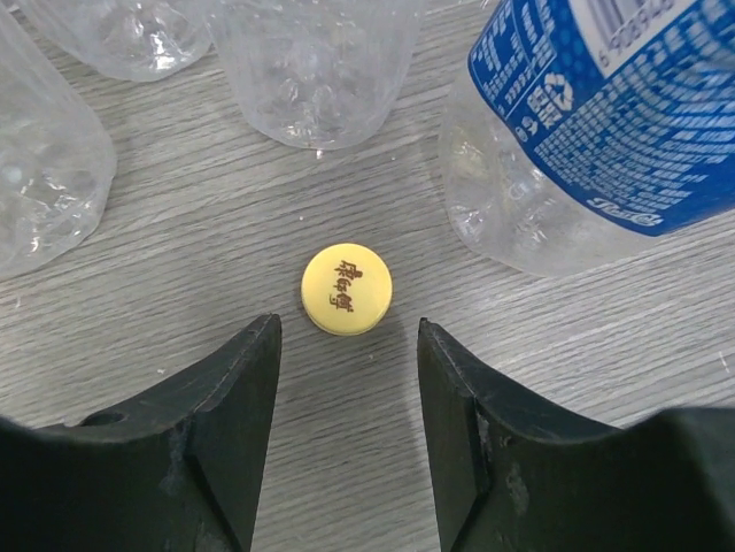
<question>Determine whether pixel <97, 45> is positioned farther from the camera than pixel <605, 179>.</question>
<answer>Yes</answer>
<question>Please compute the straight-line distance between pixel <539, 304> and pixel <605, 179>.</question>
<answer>Around 3.4 inches, point to point.</answer>
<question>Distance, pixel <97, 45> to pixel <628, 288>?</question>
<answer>That's roughly 7.7 inches.</answer>
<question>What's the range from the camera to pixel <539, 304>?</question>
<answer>I'd say 6.9 inches.</answer>
